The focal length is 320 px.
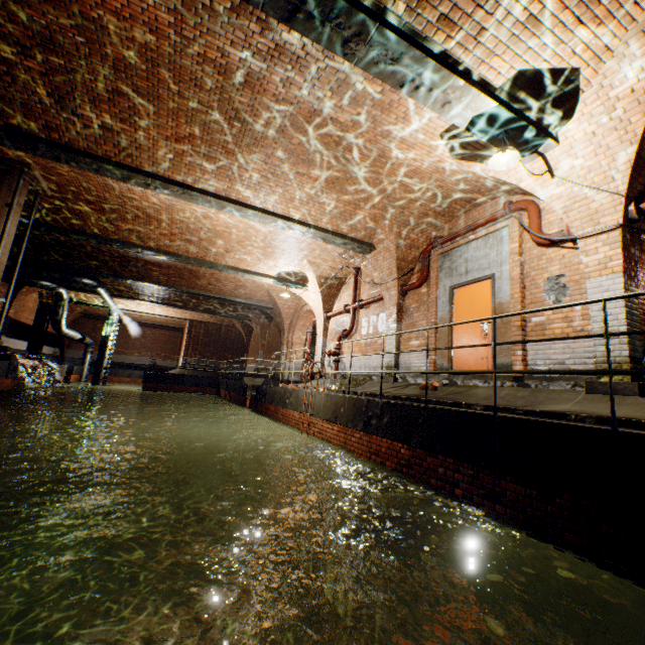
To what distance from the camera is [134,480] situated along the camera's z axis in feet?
53.7

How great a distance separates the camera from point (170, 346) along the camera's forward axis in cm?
3391

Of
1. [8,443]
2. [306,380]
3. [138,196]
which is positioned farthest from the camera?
[8,443]

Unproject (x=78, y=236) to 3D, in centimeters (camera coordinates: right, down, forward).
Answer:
(-813, -287, 1073)

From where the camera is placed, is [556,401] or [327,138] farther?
[327,138]

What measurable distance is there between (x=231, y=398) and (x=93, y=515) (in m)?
8.39

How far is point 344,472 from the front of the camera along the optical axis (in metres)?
7.14

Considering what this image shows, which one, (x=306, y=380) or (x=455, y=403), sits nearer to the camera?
(x=455, y=403)

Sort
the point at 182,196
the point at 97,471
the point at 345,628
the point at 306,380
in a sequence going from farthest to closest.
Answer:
the point at 97,471 → the point at 306,380 → the point at 182,196 → the point at 345,628

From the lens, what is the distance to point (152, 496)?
14.3m

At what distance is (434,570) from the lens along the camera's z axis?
4617mm

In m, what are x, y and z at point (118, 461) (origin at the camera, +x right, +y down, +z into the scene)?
(-11.82, 8.02, 18.67)

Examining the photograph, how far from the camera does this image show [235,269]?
12.8 meters

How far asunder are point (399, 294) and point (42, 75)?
8828mm

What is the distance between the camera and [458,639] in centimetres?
414

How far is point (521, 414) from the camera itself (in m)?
4.66

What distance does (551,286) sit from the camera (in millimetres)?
5992

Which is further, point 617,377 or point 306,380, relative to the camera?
point 306,380

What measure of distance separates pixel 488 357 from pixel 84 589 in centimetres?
1130

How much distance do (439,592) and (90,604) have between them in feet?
27.2

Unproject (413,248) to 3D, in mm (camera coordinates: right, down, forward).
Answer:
(2618, -2126, 9258)

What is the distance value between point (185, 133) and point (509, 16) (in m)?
5.45

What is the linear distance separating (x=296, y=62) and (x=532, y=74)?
127 inches
